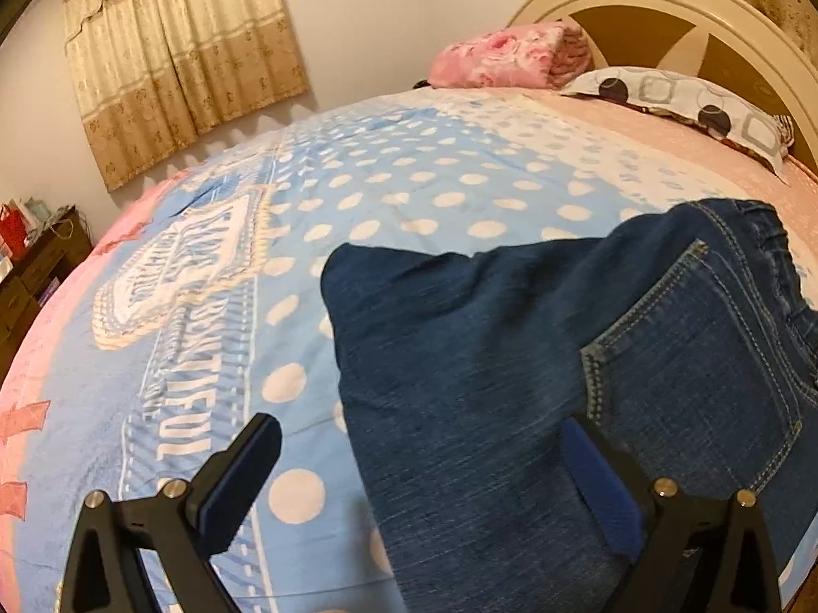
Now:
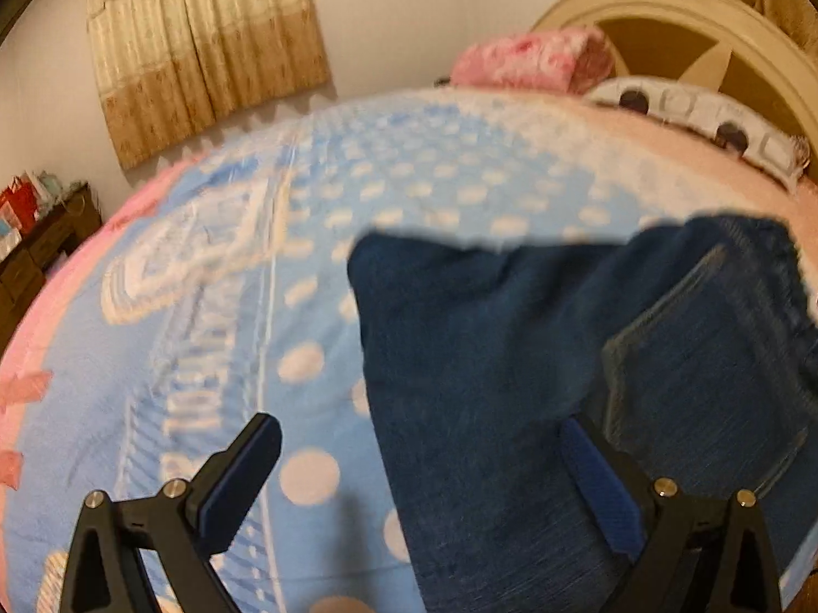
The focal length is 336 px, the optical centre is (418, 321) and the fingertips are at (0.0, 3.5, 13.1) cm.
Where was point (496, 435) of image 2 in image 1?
[471, 452]
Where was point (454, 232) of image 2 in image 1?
[430, 239]
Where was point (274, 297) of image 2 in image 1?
[257, 317]
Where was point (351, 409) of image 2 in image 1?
[333, 428]
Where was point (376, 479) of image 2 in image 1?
[358, 497]
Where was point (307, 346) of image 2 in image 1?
[290, 365]
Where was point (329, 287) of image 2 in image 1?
[309, 304]
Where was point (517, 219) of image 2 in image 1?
[495, 221]
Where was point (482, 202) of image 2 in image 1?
[459, 206]
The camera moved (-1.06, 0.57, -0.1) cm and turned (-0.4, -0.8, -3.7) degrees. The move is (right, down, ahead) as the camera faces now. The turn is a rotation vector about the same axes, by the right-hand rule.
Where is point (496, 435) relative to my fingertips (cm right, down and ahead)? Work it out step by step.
In image 1: (471, 452)
Lens distortion: small
Without the rotation = (471, 452) rotated by (0.4, 0.8, 3.7) degrees = (467, 453)
Disparity in x = 467 - 496 = -29 px
Pixels from centre = 467 - 418 = 49 px
Depth = (focal length × move right - pixels from centre × move ahead) / disparity = (336 × (-1.06) - 49 × (-0.1)) / (-29) = (-356.16 - (-4.9)) / (-29) = -351.26 / (-29) = 12.1 cm
Right of the camera ≈ 3.0 cm
Down from the camera ≈ 4.4 cm
Offset = (right, down, depth) - fingertips = (3.0, 4.4, 12.1) - (0.0, 3.5, 13.1) = (3.0, 0.9, -1.0) cm
Would closing now pinch that exact spot? maybe
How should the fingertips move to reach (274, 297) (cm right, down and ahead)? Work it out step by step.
In image 1: (257, 317)
Lens distortion: too large to triangulate
Depth by eye ≈ 25.1 cm
Right of the camera ≈ -11.6 cm
Down from the camera ≈ -1.9 cm
Offset = (right, down, depth) - fingertips = (-11.6, -1.9, 25.1) - (0.0, 3.5, 13.1) = (-11.6, -5.4, 12.0) cm
Would closing now pinch that exact spot? no
